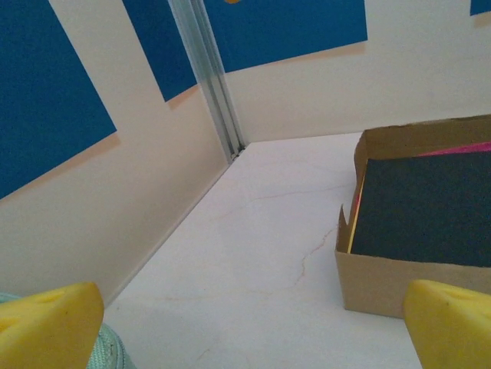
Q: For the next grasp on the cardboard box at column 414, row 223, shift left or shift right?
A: Relative to the gripper, the cardboard box at column 414, row 223 is on the right.
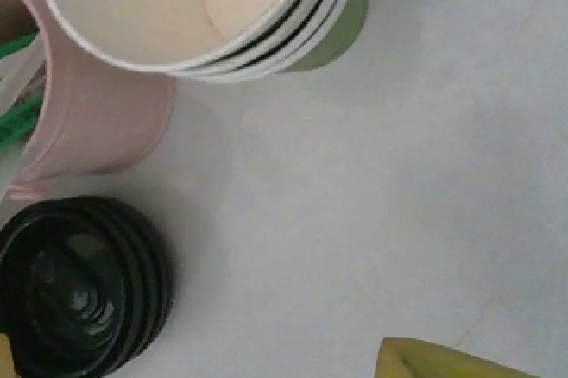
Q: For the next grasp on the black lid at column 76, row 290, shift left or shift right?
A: Relative to the gripper, the black lid at column 76, row 290 is on the left.
